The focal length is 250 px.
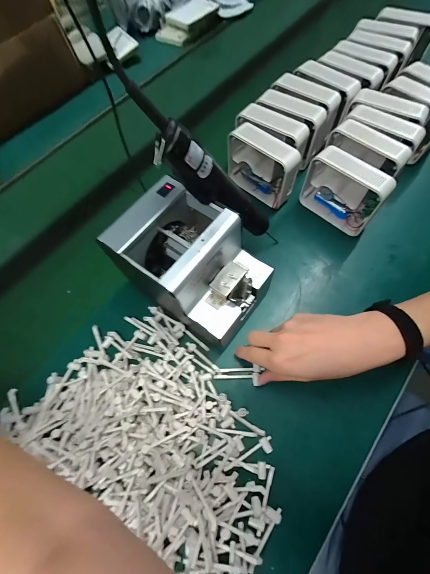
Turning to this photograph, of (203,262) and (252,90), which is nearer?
(203,262)

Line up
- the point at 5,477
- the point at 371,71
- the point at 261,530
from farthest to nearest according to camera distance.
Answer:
the point at 371,71
the point at 261,530
the point at 5,477

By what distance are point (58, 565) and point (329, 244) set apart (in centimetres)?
48.9

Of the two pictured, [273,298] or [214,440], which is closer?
[214,440]

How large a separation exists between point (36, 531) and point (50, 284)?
588mm

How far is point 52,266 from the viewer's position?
2.063ft

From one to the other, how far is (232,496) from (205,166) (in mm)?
377

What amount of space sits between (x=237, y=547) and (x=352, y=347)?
0.265 meters

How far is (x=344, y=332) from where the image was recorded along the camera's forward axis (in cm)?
26.4

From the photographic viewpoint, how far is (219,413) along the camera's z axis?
32.4cm

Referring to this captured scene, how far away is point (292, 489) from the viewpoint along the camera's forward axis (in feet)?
1.010

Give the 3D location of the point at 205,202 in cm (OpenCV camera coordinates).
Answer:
(-1.1, -9.9, 30.6)

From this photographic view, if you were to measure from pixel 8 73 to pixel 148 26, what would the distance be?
1.480ft

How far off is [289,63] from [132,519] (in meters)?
1.153

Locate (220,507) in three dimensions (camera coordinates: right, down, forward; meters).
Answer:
(0.006, 0.268, 0.277)

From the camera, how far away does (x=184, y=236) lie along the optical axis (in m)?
0.367

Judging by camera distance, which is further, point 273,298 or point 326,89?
point 326,89

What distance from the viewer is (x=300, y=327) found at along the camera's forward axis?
28.2 cm

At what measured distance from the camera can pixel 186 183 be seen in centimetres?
28.0

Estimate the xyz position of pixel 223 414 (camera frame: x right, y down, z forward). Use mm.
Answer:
(11, 171, 314)

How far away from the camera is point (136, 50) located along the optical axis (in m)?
0.736

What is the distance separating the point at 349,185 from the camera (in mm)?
414

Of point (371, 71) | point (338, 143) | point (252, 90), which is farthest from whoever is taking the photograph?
point (252, 90)
